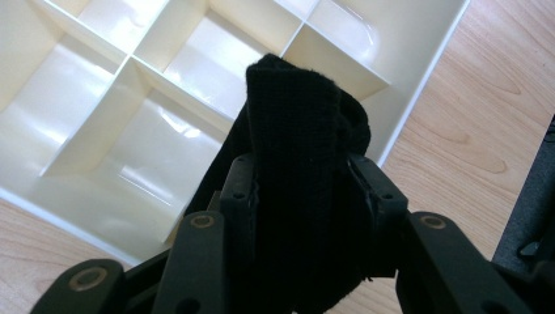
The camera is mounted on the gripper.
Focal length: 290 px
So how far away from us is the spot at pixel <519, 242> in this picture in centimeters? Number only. 93.6
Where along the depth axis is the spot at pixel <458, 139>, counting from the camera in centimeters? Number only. 21.6
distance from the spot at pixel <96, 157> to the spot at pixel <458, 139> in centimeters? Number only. 24.6
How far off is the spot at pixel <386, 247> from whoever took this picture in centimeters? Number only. 7.2
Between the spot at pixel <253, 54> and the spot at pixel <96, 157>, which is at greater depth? spot at pixel <253, 54>
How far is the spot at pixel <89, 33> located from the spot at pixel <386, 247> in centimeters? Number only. 15.0
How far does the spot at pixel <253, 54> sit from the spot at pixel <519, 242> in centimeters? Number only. 116.5
